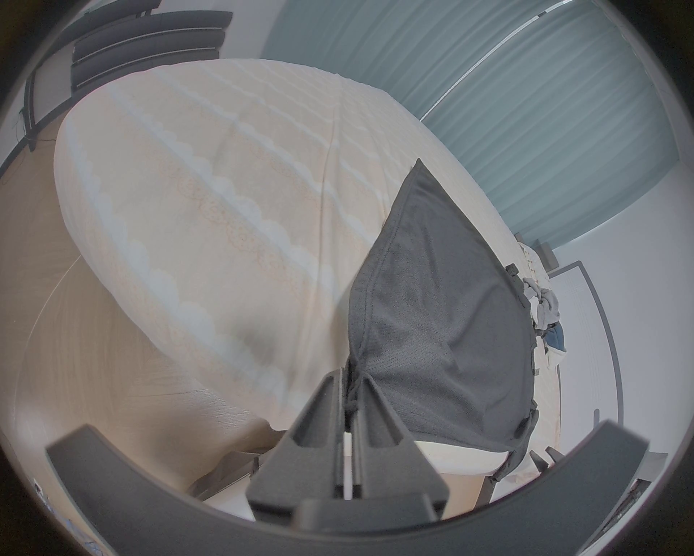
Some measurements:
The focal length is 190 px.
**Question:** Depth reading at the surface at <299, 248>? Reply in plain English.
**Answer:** Roughly 134 mm from the viewpoint.

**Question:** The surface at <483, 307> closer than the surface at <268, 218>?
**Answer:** no

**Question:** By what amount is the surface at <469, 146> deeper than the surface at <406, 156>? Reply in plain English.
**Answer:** Close to 741 mm.

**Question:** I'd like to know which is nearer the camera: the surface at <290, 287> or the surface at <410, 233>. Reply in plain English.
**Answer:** The surface at <290, 287>.

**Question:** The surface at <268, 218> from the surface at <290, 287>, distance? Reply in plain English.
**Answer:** I get 55 mm.

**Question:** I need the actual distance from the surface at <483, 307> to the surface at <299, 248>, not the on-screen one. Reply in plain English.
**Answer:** Roughly 277 mm.

